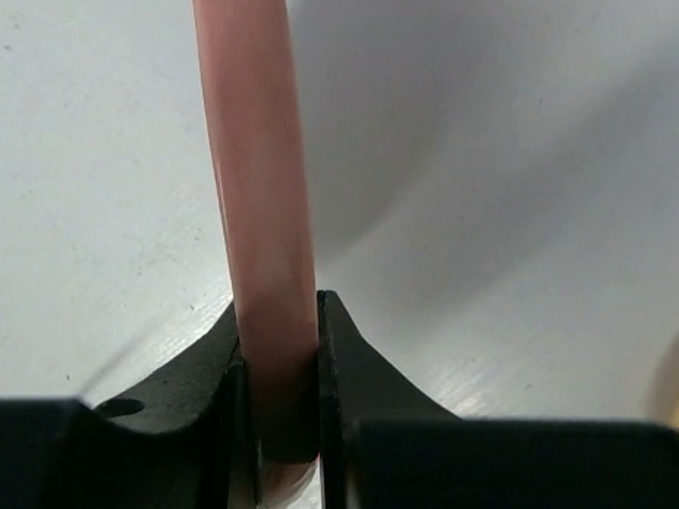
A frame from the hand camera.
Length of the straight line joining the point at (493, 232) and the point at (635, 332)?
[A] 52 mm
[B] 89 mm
[B] 89 mm
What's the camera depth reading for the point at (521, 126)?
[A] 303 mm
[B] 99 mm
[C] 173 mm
[A] 303 mm
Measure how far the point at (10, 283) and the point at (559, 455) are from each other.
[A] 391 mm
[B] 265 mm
[A] 391 mm
